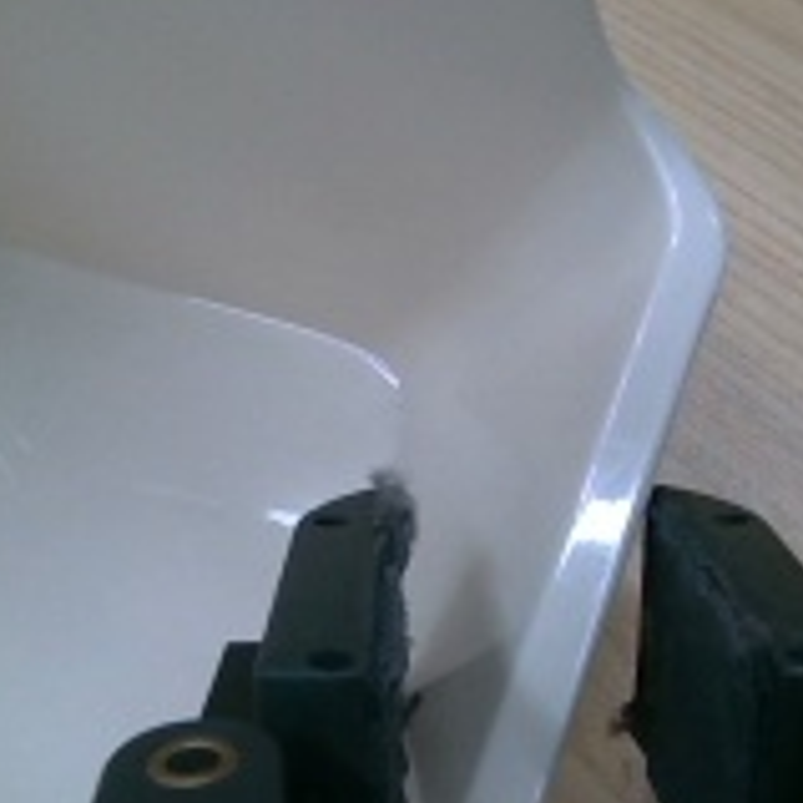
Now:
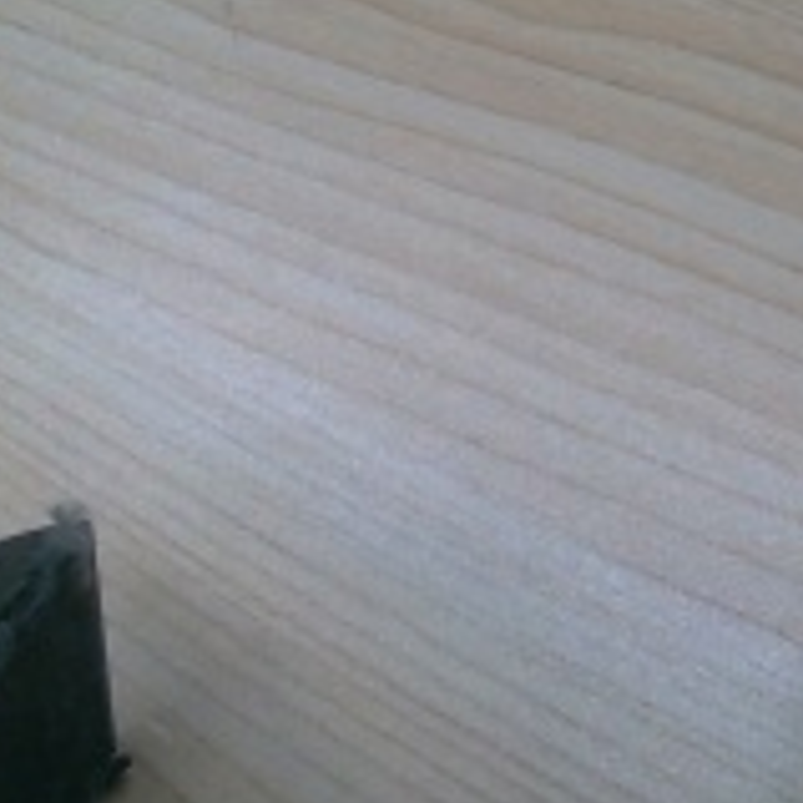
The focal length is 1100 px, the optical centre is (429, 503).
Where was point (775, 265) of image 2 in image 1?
out of view
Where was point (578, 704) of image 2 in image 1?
out of view
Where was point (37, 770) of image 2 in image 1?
on the gripper
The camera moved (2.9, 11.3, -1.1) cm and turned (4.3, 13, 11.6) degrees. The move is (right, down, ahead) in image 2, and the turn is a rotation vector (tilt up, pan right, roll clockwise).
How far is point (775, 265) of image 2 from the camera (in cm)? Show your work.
Match in image 1: out of view, so can't triangulate
Estimated depth ≈ 13.3 cm
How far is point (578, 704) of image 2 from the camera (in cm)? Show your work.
Match in image 1: out of view, so can't triangulate
Estimated depth ≈ 10.7 cm
